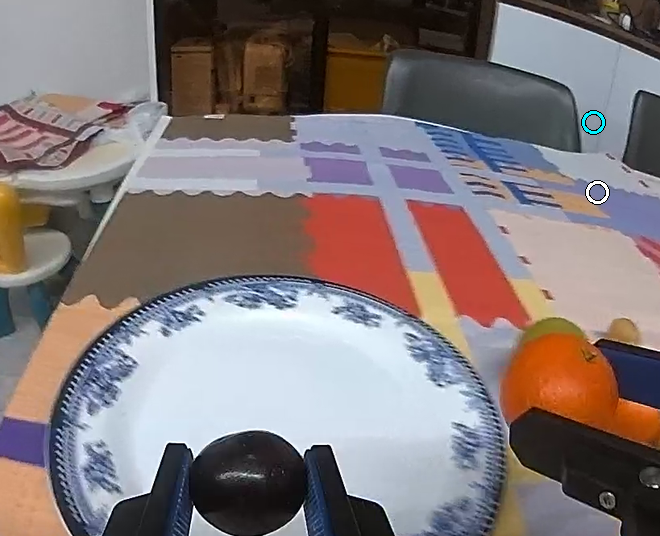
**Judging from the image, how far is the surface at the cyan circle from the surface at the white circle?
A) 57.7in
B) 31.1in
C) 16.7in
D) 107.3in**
B

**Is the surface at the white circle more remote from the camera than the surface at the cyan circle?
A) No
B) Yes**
A

